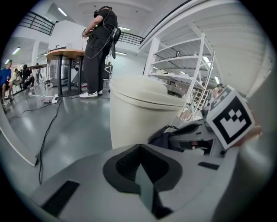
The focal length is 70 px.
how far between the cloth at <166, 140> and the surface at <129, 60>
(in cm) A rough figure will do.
roughly 621cm

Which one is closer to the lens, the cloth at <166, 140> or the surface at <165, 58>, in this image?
The cloth at <166, 140> is nearer.

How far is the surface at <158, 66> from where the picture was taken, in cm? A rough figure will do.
221cm from the camera.

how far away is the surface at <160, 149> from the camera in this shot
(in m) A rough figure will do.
That's 0.09m.

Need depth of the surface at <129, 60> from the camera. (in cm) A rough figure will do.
The depth is 455cm.

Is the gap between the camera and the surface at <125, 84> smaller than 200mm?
yes

